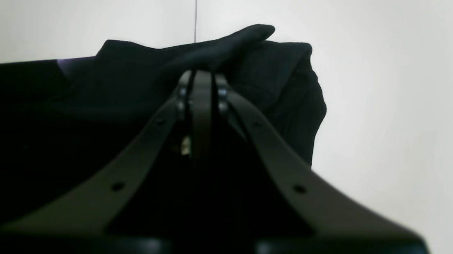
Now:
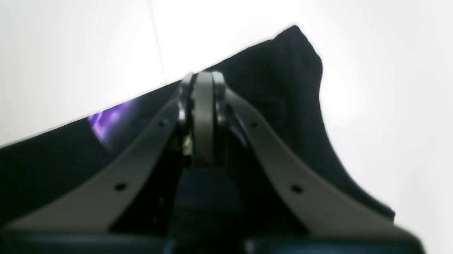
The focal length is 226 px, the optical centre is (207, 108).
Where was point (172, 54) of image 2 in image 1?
out of view
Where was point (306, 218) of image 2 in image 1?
on the gripper
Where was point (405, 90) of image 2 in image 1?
[406, 92]
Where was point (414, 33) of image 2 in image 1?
[431, 46]
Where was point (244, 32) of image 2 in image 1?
out of view
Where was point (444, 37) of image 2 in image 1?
[450, 58]
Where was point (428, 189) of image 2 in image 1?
[395, 175]
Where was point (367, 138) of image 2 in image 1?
[364, 124]
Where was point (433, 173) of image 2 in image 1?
[403, 163]
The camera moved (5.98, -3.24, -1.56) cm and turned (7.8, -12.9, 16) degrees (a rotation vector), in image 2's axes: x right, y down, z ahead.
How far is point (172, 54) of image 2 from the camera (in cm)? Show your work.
Same point in image 1: out of view, so can't triangulate
Depth: about 24.9 cm
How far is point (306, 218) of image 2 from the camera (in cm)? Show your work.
Same point in image 1: it moves with the camera, so can't triangulate
Depth: about 4.9 cm
